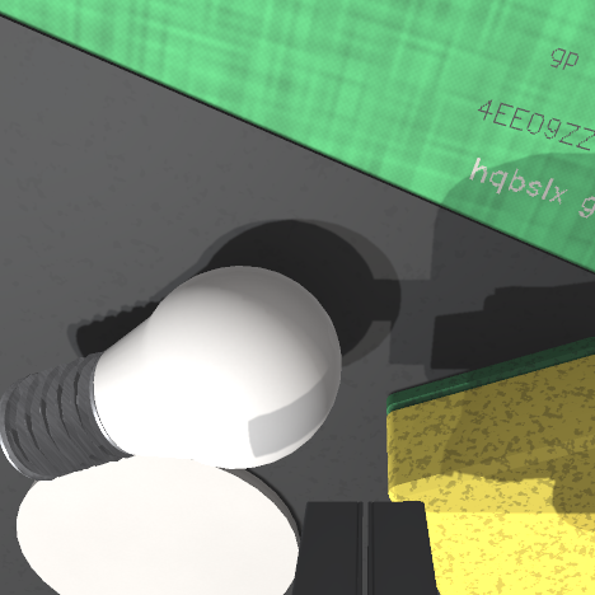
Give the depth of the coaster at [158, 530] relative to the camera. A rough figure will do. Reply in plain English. Roughly 198 millimetres.
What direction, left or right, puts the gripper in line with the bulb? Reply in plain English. Pretty sure it's left.
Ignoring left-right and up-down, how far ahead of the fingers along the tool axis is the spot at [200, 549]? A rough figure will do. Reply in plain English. I'd say 48 millimetres.
